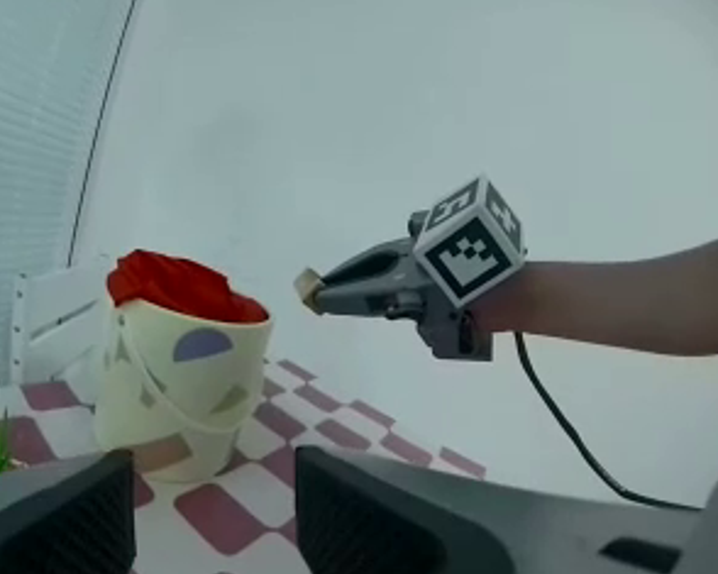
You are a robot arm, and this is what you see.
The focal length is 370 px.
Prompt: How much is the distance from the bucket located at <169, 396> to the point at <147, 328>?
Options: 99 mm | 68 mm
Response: 68 mm

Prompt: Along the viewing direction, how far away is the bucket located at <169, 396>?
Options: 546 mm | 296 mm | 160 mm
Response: 296 mm

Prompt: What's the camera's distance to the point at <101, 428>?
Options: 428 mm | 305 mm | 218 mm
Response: 305 mm

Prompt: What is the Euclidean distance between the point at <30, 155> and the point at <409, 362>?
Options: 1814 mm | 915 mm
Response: 915 mm

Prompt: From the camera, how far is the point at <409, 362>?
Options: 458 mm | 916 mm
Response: 916 mm

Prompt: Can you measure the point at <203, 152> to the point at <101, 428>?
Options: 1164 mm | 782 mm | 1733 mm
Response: 782 mm

